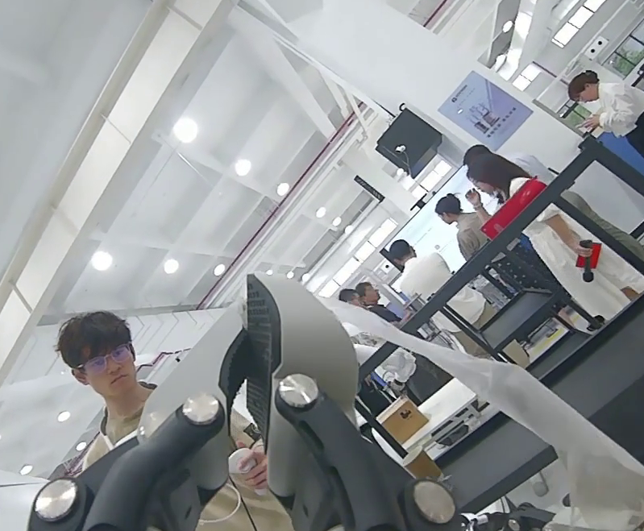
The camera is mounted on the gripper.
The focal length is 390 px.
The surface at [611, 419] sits 68.3 cm from the camera.
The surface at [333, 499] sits 7.0 cm from the camera.
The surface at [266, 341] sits 10.5 cm from the camera.
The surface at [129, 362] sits 96.1 cm from the camera.
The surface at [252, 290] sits 11.4 cm from the camera.
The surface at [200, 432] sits 7.3 cm from the camera.
